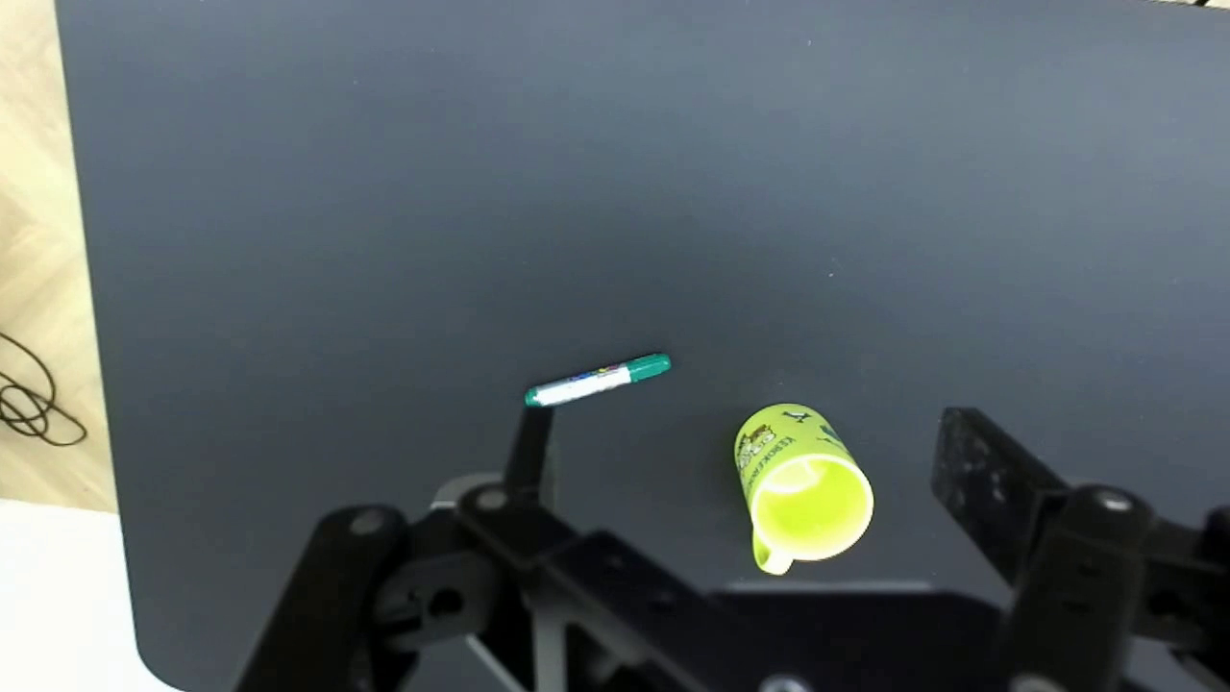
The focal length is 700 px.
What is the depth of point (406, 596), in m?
0.109
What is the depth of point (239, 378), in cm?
58.0
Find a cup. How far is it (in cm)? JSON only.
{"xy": [809, 496], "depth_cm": 56.9}
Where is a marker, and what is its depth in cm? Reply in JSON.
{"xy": [565, 390], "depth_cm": 56.2}
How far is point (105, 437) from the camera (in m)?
1.474
